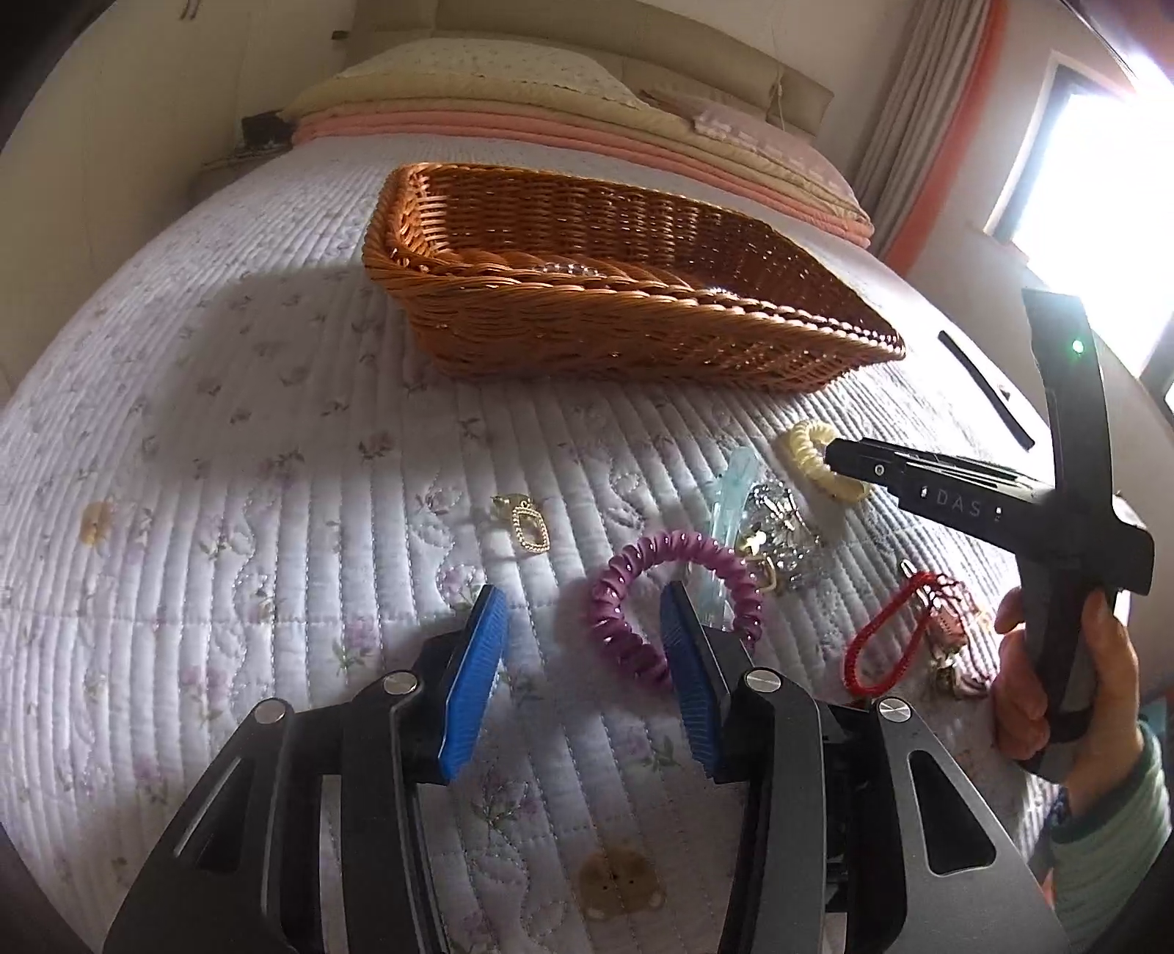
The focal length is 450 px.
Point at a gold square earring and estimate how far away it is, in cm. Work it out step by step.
Pixel: (528, 525)
Opposite edges: (501, 494), (548, 549)
Apparent span = sqrt((548 - 501)^2 + (549 - 494)^2) = 72 px
Real span ≈ 2.5 cm
Distance = focal length * real span / apparent span = 450 * 2.5 / 72 = 15.6 cm
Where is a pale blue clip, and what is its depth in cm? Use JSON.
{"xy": [737, 478], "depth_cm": 18.0}
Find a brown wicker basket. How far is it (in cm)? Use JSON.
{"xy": [587, 309], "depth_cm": 13.9}
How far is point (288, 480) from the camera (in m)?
0.13
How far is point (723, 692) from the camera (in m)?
0.08
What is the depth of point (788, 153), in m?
0.98
